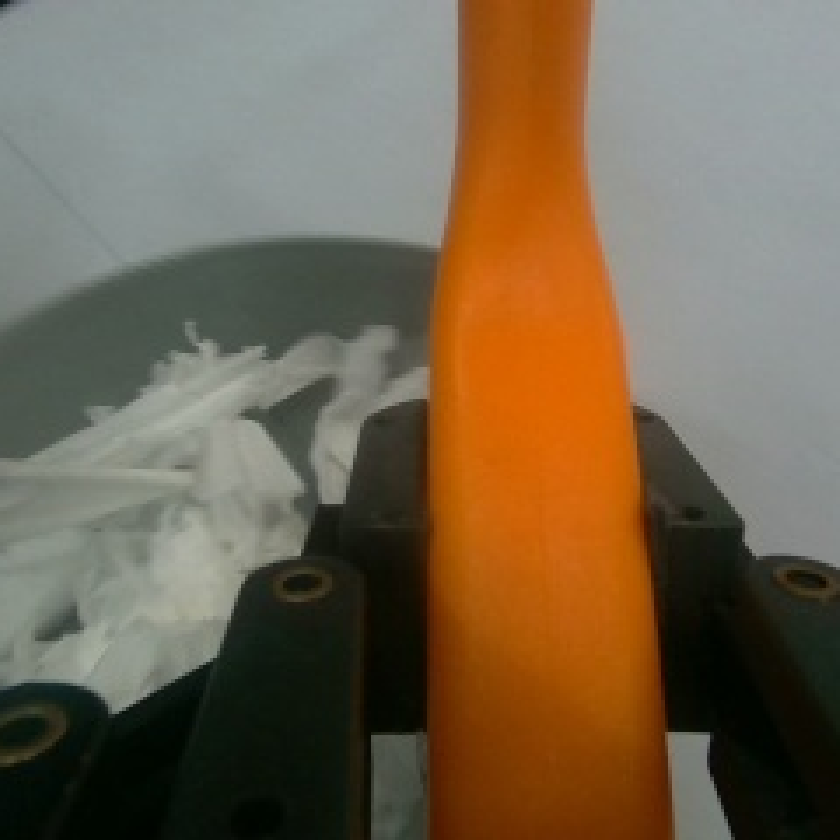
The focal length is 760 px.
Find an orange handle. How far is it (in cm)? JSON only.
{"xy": [547, 677], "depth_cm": 7.1}
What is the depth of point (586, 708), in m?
0.070
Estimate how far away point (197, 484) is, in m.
0.178
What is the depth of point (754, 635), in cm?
6.7
